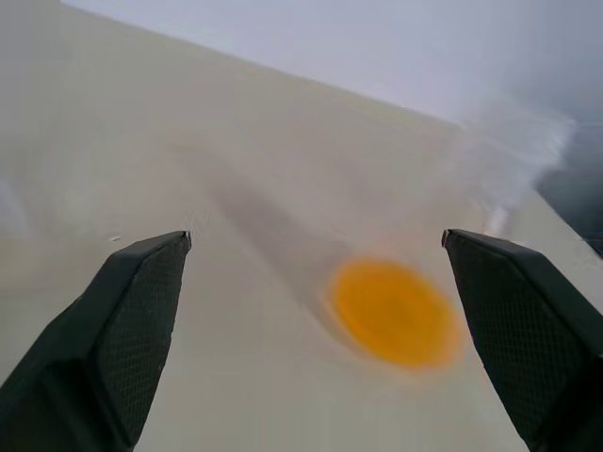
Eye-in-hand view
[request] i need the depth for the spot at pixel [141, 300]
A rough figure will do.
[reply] 3 inches
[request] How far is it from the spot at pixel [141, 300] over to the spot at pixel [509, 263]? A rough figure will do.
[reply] 3 inches
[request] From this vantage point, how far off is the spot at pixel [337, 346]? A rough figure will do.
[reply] 10 inches
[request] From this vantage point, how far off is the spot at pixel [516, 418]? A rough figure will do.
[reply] 3 inches
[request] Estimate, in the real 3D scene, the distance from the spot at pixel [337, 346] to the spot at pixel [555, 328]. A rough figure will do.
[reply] 8 inches
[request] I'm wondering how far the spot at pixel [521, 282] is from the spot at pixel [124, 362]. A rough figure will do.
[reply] 3 inches
